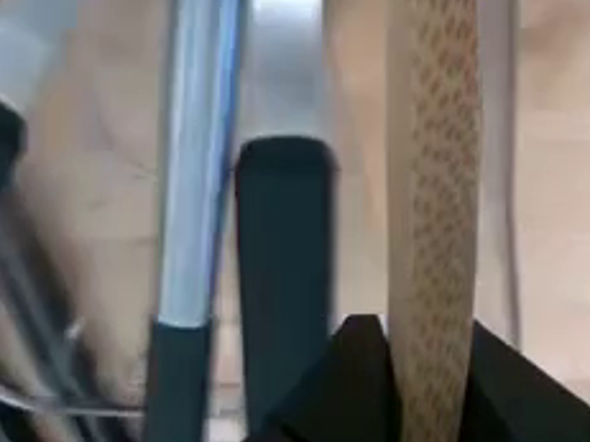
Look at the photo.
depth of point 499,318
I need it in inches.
roughly 14.0 in

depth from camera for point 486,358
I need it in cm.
roughly 9.0 cm

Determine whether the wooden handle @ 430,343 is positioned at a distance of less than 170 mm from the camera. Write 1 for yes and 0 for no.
1

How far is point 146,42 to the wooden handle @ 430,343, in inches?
roughly 9.3 in

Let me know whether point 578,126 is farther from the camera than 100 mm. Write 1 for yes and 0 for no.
1

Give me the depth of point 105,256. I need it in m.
roughly 0.368 m

